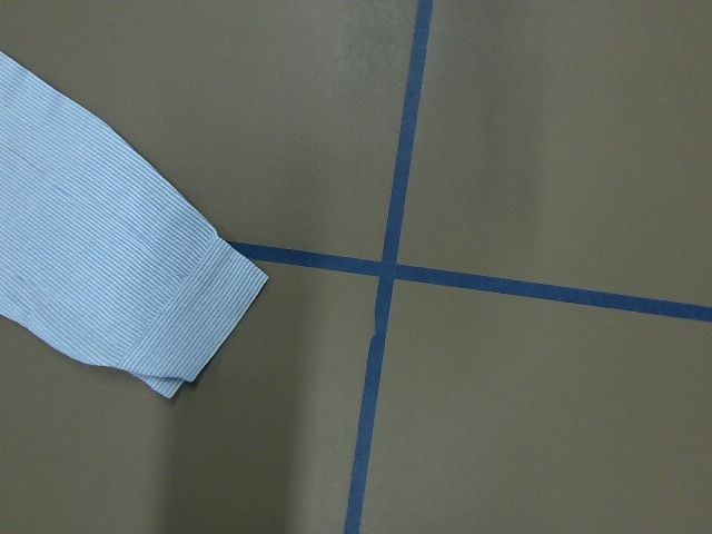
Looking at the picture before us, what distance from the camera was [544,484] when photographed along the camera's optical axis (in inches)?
13.48

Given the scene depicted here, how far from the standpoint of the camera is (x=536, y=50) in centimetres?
34.7

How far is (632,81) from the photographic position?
347 millimetres

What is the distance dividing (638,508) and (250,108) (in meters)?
0.371

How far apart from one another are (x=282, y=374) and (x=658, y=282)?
0.848 ft

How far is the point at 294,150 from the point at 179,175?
0.260ft

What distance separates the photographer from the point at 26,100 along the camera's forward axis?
347 millimetres

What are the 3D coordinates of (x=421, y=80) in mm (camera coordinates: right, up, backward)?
(43, 125, -347)

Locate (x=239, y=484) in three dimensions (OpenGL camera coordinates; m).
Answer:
(-0.078, -0.146, -0.342)

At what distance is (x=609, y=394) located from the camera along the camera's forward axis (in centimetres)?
34.2

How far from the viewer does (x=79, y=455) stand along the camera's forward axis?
34.4cm

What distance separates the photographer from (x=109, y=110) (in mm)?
348

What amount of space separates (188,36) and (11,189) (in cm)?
15.8

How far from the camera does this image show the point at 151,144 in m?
0.348

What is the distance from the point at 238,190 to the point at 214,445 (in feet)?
0.563

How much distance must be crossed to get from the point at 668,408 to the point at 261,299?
0.917ft

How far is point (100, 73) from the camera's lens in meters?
0.348

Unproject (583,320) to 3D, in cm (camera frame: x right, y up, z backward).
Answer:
(15.1, -3.7, -34.3)
